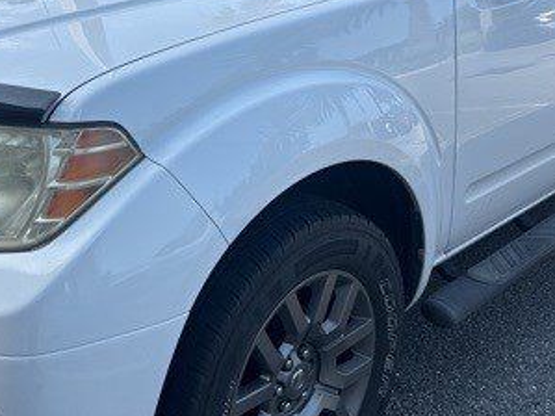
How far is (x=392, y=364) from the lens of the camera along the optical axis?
2.60m

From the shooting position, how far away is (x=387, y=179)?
2447 millimetres

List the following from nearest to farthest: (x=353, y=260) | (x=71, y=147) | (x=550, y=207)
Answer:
(x=71, y=147) → (x=353, y=260) → (x=550, y=207)

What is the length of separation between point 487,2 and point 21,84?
1.50 m

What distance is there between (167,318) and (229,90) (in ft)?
1.64

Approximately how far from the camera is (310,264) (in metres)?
2.13

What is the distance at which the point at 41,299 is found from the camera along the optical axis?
1.61 metres

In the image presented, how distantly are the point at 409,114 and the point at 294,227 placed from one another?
533mm

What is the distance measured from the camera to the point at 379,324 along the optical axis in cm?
248

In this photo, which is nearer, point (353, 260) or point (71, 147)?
point (71, 147)

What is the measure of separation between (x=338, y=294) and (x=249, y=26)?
741 millimetres

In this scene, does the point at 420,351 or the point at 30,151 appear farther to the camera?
the point at 420,351

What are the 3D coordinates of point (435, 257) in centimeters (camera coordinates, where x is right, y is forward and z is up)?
(47, 273, -14)

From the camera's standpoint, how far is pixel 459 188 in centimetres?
271

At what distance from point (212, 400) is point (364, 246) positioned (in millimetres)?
597

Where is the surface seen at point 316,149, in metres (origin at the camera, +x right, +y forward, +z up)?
(0.09, 2.06, 0.14)

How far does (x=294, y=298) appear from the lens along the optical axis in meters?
2.15

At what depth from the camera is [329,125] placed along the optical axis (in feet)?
6.89

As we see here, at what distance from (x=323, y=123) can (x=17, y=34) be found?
0.72m

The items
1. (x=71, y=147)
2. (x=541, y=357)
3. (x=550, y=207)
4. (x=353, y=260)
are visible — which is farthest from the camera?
(x=550, y=207)

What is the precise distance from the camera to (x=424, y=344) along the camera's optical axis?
3.45 m

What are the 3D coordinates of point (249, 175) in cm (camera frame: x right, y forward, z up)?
(-6, 188, 7)

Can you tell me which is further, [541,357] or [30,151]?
[541,357]
